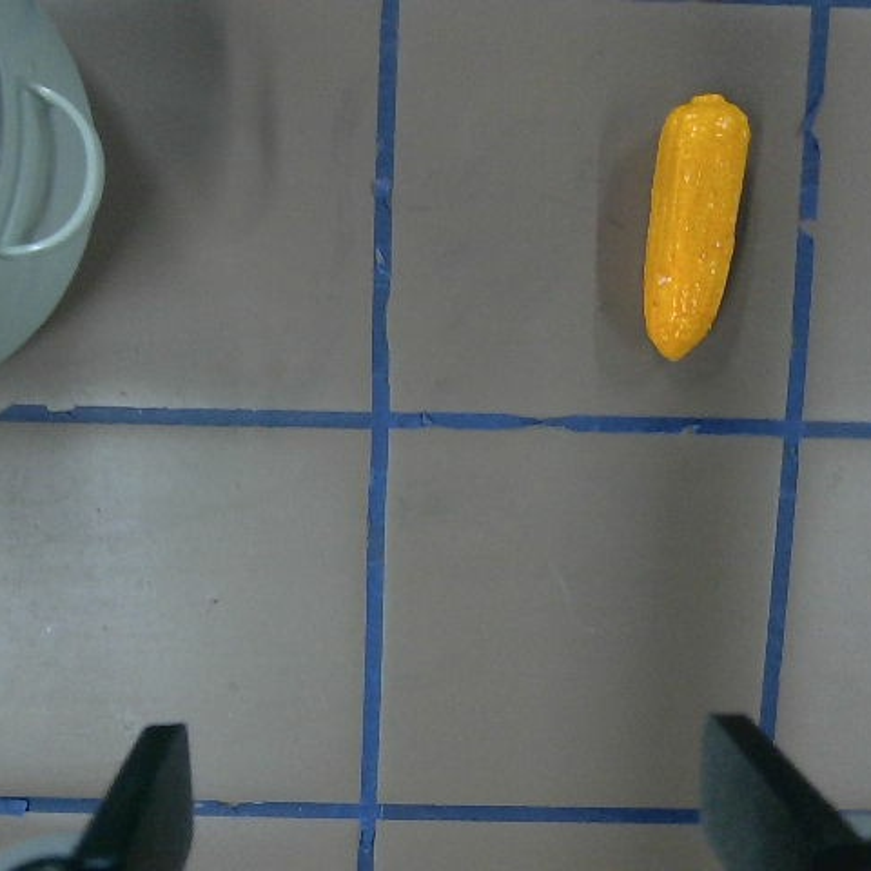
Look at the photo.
> Is the gripper going to be short of the corn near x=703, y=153 even after moving 23 inches in the direction it points?
no
> in the cam frame, jaws up or down toward the corn
I'd say up.
> What is the lateral distance, with direction, from the gripper tips to the corn? [inches] No need to be exact.
About 6 inches to the right.
